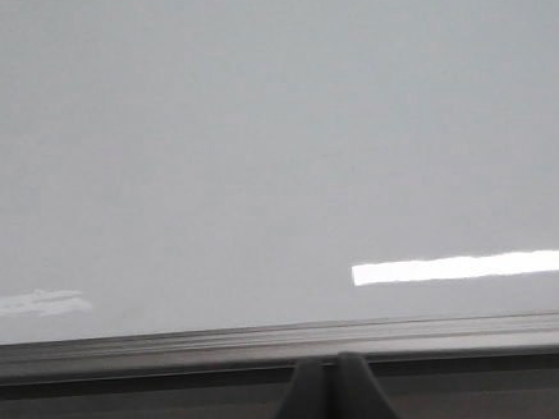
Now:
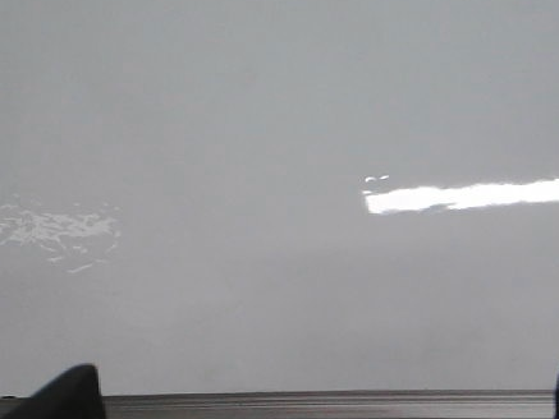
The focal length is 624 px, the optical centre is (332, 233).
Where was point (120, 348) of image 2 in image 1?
[23, 288]
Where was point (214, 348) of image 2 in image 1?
[134, 282]
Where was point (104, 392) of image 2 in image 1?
[0, 343]
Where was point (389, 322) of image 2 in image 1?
[341, 242]
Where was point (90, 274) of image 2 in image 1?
out of view
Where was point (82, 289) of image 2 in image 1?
out of view
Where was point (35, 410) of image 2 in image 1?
on the gripper
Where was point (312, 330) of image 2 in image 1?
[251, 255]
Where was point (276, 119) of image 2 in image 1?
[213, 20]
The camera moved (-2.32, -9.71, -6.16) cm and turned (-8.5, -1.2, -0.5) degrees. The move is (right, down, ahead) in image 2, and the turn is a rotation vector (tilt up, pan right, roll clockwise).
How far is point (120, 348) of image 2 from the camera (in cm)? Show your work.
In image 1: (23, 288)
Lens distortion: small
With the camera's turn undone = (23, 288) rotated by (8.5, 1.2, 0.5) degrees = (40, 193)
Shift in y = 193 - 348 = -155 px
Pixels from centre = 193 - 233 = -40 px
Depth = (focal length · move down - pixels from centre · move ahead) / shift = (624 · (-9.71) - (-40) · (-6.16)) / (-155) = (-6059.04 - 246.4) / (-155) = -6305.44 / (-155) = 40.7 cm
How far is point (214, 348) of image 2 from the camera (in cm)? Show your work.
In image 1: (134, 282)
Lens distortion: small
With the camera's turn undone = (134, 282) rotated by (8.5, 1.2, 0.5) degrees = (148, 188)
Shift in y = 188 - 348 = -160 px
Pixels from centre = 188 - 233 = -45 px
Depth = (focal length · move down - pixels from centre · move ahead) / shift = (624 · (-9.71) - (-45) · (-6.16)) / (-160) = (-6059.04 - 277.2) / (-160) = -6336.24 / (-160) = 39.6 cm
